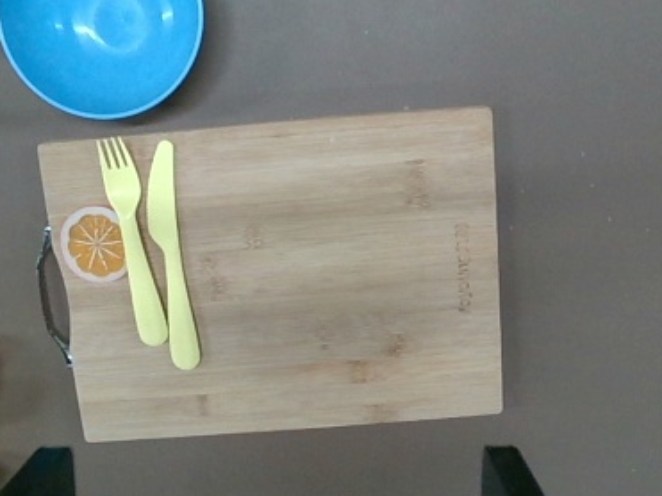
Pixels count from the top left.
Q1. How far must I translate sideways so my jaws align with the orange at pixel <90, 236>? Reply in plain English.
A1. The lateral move that lines the hand up with the orange at pixel <90, 236> is 162 mm to the left.

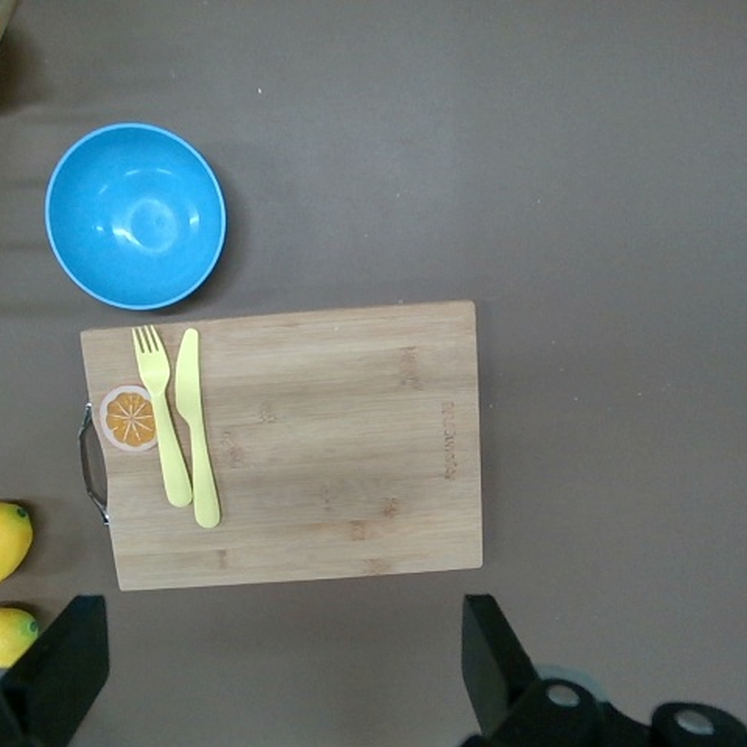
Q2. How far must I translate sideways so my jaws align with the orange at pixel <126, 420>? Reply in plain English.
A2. The lateral move that lines the hand up with the orange at pixel <126, 420> is 158 mm to the left.

